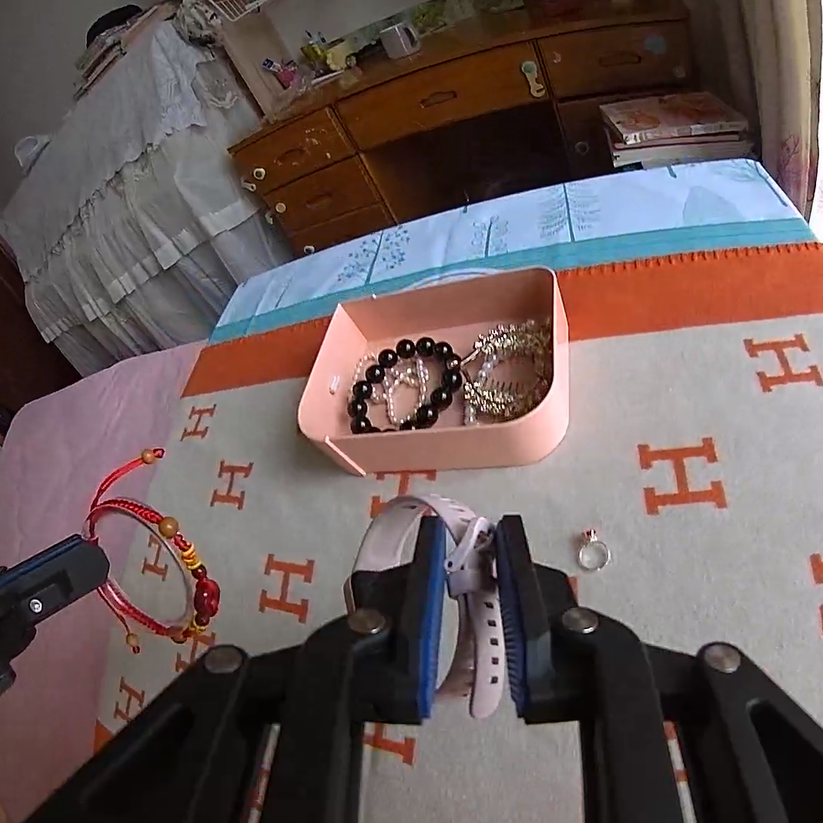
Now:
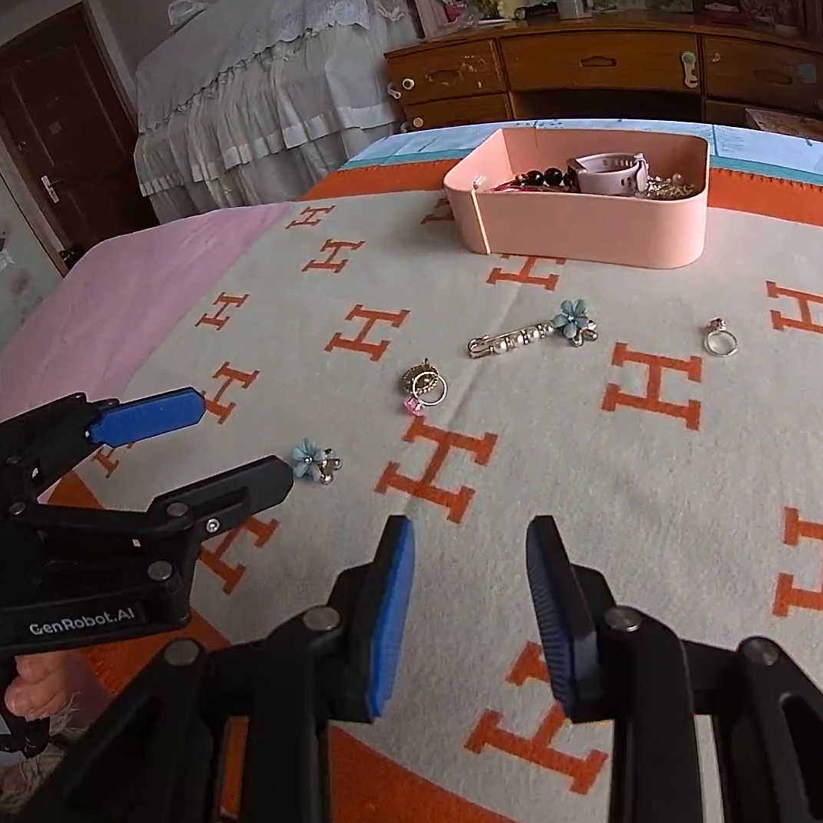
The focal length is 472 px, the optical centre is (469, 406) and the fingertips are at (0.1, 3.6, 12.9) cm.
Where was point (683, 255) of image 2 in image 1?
[548, 441]
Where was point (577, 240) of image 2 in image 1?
[440, 458]
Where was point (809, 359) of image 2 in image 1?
[687, 543]
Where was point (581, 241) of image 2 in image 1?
[446, 454]
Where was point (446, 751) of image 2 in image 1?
out of view
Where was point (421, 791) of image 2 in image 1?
out of view
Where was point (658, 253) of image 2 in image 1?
[523, 450]
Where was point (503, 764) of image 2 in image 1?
out of view
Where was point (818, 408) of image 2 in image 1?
[696, 602]
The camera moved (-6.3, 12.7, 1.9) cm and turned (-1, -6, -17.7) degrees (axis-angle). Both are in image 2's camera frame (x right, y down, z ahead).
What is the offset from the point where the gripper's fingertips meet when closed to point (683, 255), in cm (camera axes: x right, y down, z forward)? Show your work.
In image 1: (548, 441)
Lens distortion: too large to triangulate
Depth ~ 25.2 cm
Right of the camera ~ 12.9 cm
Down from the camera ~ -9.0 cm
Offset = (right, down, depth) - fingertips = (12.9, -9.0, 25.2) - (0.1, 3.6, 12.9) = (12.8, -12.6, 12.3) cm
Would closing now pinch that exact spot? no
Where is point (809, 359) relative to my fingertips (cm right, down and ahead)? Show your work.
In image 1: (687, 543)
Lens distortion: too large to triangulate
Depth ~ 19.3 cm
Right of the camera ~ 17.3 cm
Down from the camera ~ -2.4 cm
Offset = (right, down, depth) - fingertips = (17.3, -2.4, 19.3) - (0.1, 3.6, 12.9) = (17.2, -6.0, 6.4) cm
Would closing now pinch that exact spot? no
